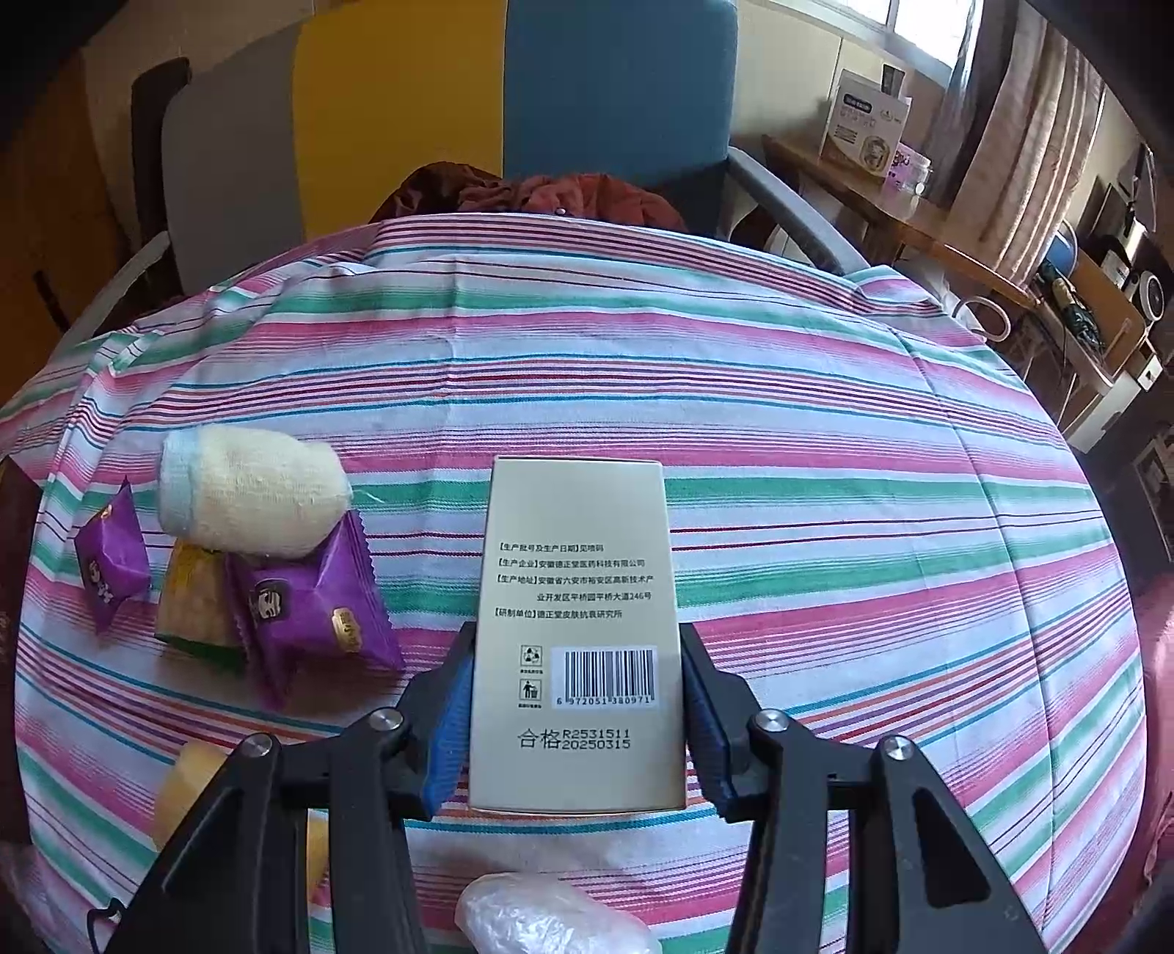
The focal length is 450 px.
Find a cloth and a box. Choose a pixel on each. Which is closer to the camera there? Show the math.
Cloth: at (442, 187), depth: about 39.0 cm
Box: at (577, 671), depth: about 10.1 cm
Depths: 10.1 < 39.0
Closer to the camera: box
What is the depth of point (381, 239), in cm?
25.1
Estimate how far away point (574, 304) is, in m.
0.250
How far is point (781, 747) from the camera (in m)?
0.067
